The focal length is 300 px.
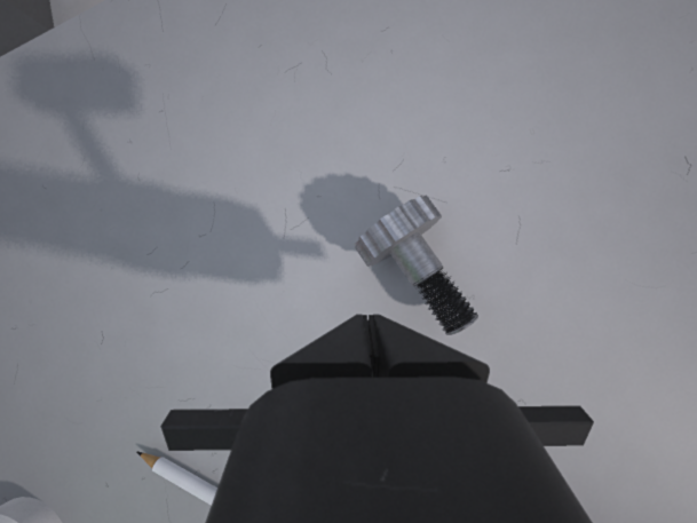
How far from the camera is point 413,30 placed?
191 mm

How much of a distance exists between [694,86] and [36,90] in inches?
18.53

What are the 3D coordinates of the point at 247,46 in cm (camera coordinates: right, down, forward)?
(-7.3, -15.8, 21.6)

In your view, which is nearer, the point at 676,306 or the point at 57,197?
the point at 676,306

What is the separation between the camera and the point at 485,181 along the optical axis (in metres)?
0.18

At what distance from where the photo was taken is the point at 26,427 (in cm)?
23.9

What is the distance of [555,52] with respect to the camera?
0.566 ft

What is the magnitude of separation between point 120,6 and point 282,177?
0.695ft

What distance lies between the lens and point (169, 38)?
231mm

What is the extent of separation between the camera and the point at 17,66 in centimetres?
26.4

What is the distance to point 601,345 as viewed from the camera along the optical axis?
0.16 meters

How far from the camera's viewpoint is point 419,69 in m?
0.19

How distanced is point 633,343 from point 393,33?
0.23 meters

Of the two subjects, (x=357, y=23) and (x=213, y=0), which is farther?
(x=213, y=0)

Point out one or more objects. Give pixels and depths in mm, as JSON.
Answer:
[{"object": "pen", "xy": [181, 477], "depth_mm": 200}, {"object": "bolt", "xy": [418, 260], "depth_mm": 150}]

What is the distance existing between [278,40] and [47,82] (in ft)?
0.70

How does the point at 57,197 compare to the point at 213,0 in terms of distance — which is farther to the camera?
the point at 57,197

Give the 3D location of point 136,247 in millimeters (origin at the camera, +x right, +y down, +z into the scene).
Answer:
(-160, -11, 227)
